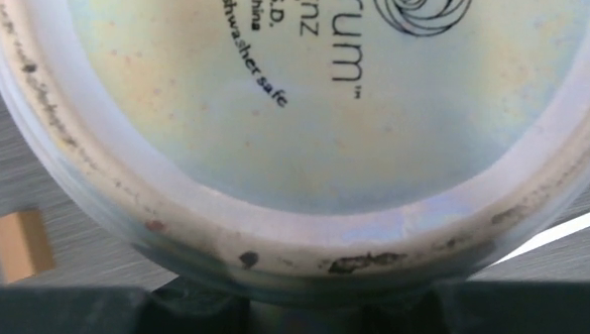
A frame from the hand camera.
Quick one: depth of the spot at (53, 240)? Roughly is fine. The image puts the spot at (53, 240) at a depth of 14 inches.
How distant is the spot at (169, 175) from the pale iridescent cup at pixel (320, 67)? Roughly is fine. The Euclidean distance from the pale iridescent cup at pixel (320, 67) to the spot at (169, 175) measures 1 inch.
Distance between the spot at (53, 240) and the spot at (283, 293) please
Roughly is fine. The vector from the spot at (53, 240) to the spot at (283, 293) has a length of 14 inches.
The pale iridescent cup at pixel (320, 67) is less than 1 inch from camera, true? Return a boolean. false
